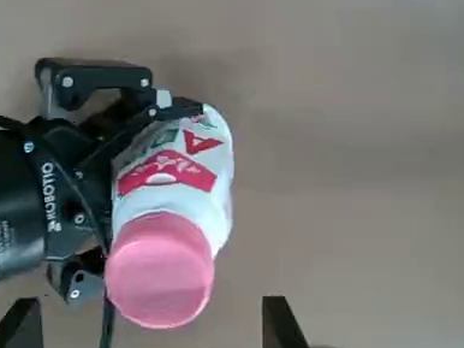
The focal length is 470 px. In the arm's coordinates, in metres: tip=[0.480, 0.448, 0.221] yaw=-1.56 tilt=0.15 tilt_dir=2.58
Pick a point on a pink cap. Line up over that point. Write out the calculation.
Pink cap: at (160, 273)
Going straight down, the gripper lands at: (160, 286)
Error right in the picture: about 0.001 m
Error up in the picture: about 0.005 m
Picture right, in the arm's axes = (cos(yaw), sin(yaw)) = (cos(-1.56), sin(-1.56)) = (0.011, -1.000)
Picture up, in the arm's axes = (-sin(yaw), cos(yaw)) = (1.000, 0.011)
Move = error right * picture right + error up * picture up = 0.001 * (0.011, -1.000) + 0.005 * (1.000, 0.011) = (0.005, -0.001) m
Target = tip + move = (0.480, 0.448) + (0.005, -0.001) = (0.485, 0.447) m
Length of the move = sqrt(0.005^2 + (-0.001)^2) = 0.005 m
Lined up before moving (within 0.02 m)? 0.005 < 0.02, so yes
